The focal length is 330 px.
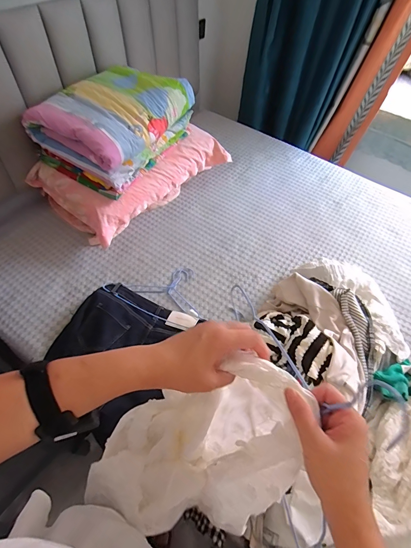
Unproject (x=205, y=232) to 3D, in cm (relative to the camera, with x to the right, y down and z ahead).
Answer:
(0.1, -16.2, 125.6)

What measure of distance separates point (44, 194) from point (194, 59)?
97.7 centimetres

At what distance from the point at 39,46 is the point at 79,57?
0.499ft

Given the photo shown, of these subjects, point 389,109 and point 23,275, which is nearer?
point 23,275

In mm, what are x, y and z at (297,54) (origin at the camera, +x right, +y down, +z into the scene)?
(444, -1063, 1576)

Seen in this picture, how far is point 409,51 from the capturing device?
1.377 metres

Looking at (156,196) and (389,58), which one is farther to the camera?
(389,58)

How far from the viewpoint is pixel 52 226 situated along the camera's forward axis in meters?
1.169

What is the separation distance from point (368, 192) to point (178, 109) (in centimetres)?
88.9

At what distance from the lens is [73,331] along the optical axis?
92.8 cm

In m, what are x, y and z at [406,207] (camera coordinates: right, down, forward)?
(0.853, -0.284, 1.382)

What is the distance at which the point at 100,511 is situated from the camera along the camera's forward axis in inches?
18.41

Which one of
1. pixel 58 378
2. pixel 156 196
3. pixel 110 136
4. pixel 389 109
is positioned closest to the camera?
pixel 58 378

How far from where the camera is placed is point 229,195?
139.4cm

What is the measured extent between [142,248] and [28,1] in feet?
2.630

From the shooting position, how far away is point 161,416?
537mm

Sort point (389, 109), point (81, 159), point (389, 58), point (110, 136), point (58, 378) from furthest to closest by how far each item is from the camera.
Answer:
point (389, 109) > point (389, 58) > point (81, 159) > point (110, 136) > point (58, 378)

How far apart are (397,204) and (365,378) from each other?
2.937 ft

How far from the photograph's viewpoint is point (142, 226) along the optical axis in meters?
1.235

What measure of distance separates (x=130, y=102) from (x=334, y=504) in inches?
43.21

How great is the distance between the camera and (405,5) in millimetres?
1297

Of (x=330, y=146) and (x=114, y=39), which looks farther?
(x=330, y=146)

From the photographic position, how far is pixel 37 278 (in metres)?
1.055
